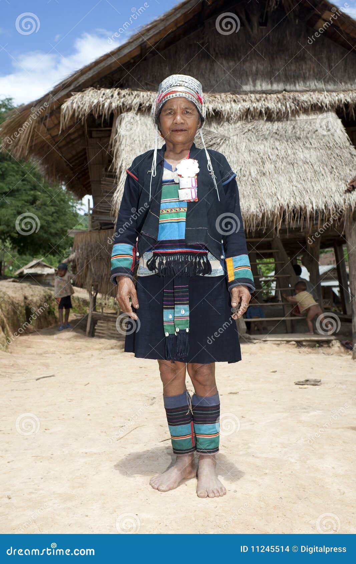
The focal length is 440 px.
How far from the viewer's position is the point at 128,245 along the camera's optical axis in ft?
7.27

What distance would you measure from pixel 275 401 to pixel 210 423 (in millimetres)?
1834

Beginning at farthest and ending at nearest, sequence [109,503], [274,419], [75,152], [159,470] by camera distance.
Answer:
[75,152] → [274,419] → [159,470] → [109,503]

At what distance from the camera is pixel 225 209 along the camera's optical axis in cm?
226

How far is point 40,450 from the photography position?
2705 millimetres

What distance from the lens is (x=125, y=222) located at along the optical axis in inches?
87.4

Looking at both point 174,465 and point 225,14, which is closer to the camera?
point 174,465

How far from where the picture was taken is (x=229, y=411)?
3521 millimetres

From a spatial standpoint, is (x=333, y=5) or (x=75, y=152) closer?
(x=333, y=5)

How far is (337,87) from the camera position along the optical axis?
7449 millimetres

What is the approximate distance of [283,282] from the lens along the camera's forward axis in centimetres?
940

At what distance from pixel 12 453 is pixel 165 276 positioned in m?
1.55

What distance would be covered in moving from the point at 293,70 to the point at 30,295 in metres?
7.65

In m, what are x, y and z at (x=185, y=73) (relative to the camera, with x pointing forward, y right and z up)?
(7.44, 0.13, 3.57)

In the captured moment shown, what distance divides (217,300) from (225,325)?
128 millimetres

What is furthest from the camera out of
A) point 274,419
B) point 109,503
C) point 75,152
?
point 75,152

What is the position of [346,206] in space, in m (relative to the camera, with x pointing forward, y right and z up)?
(6.20, 2.40, 1.08)

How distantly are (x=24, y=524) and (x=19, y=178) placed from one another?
55.2 feet

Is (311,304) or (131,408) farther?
(311,304)

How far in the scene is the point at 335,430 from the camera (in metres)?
2.94

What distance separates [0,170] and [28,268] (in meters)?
6.38

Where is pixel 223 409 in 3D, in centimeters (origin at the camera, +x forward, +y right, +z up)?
(356, 37, -104)

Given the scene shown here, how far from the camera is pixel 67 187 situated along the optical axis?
9680mm
